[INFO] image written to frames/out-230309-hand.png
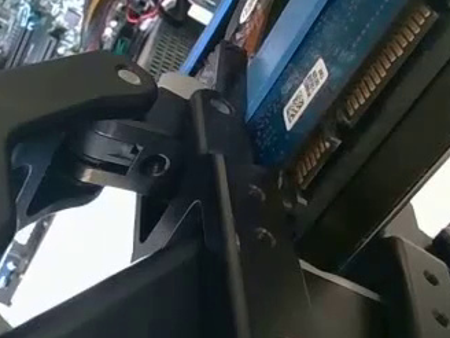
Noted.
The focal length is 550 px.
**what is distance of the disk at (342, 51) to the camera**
10.9cm

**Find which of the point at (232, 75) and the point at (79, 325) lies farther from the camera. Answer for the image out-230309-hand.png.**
the point at (232, 75)

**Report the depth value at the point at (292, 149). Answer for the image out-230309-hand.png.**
11.5cm

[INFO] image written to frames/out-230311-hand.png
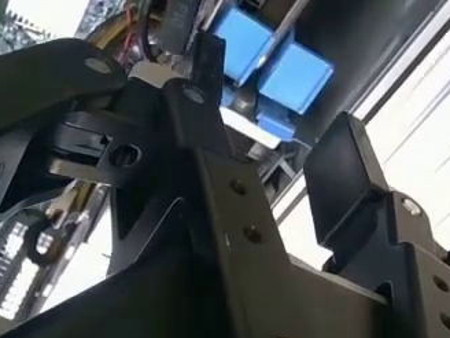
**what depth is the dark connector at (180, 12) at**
13.8cm

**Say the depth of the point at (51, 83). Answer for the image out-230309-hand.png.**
9.5cm

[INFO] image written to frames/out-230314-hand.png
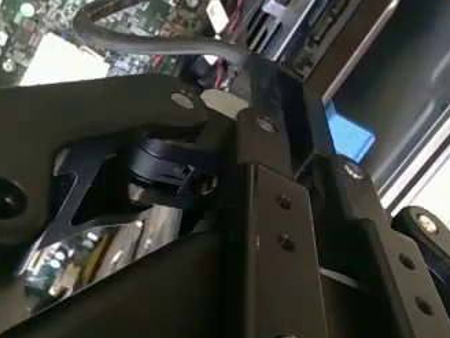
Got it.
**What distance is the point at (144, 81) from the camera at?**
11.3cm

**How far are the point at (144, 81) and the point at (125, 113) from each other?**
1.3cm

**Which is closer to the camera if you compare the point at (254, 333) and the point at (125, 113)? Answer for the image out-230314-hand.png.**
the point at (254, 333)

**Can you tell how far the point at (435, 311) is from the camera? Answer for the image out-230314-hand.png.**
8.7cm

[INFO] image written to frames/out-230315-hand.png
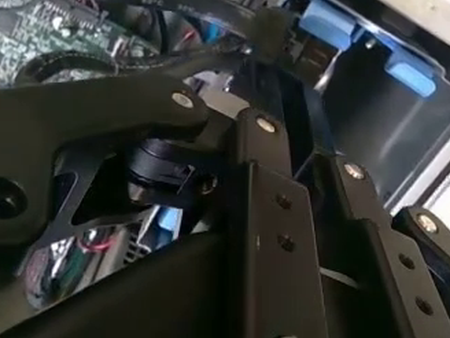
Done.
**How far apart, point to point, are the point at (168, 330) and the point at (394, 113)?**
17.0cm

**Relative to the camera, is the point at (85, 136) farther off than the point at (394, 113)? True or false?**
false

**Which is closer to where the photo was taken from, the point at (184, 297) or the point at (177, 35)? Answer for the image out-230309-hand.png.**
the point at (184, 297)

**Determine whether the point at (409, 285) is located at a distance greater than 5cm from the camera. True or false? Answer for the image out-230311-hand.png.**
true

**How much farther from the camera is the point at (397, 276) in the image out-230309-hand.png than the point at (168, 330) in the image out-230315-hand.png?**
2.4cm

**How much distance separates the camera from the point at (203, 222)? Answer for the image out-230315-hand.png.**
10.7cm

